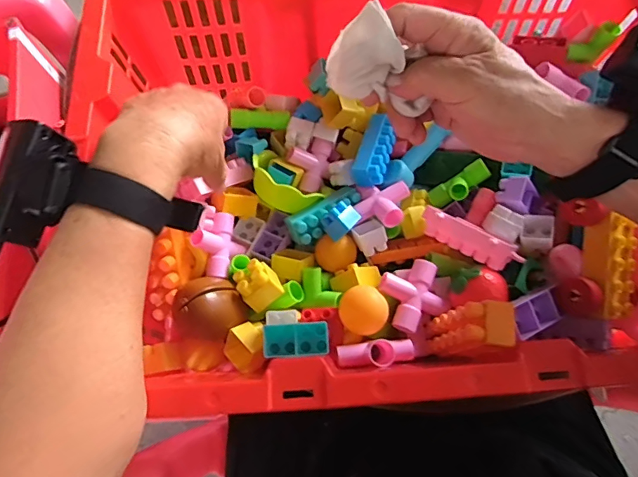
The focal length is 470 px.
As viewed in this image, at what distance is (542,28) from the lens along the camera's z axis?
1.456 feet

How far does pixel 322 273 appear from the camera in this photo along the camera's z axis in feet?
1.347

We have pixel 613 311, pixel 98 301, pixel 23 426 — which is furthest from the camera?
pixel 613 311

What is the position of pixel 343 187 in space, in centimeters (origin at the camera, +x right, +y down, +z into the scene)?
(2.3, -4.7, 42.9)

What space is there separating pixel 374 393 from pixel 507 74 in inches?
7.89

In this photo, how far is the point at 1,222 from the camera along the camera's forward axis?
254 millimetres

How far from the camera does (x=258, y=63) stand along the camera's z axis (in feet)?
1.520

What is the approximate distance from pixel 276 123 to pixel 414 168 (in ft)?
0.451

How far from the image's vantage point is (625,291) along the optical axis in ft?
1.106

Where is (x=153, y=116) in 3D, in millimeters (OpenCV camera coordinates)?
(-100, -74, 283)

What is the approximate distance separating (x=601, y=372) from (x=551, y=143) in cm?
13.9

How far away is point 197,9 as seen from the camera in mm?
410

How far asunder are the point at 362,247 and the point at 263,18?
22.4 centimetres

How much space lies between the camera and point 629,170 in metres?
0.267

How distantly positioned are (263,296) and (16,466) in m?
0.199

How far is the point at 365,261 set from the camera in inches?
16.18

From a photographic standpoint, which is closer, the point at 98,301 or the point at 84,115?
the point at 98,301

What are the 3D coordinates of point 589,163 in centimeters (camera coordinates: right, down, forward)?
(15.9, -4.5, 27.5)

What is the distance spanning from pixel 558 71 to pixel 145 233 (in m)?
0.367

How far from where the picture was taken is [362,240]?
0.405 metres

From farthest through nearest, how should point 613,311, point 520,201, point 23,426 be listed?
point 520,201, point 613,311, point 23,426

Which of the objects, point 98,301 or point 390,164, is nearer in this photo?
point 98,301
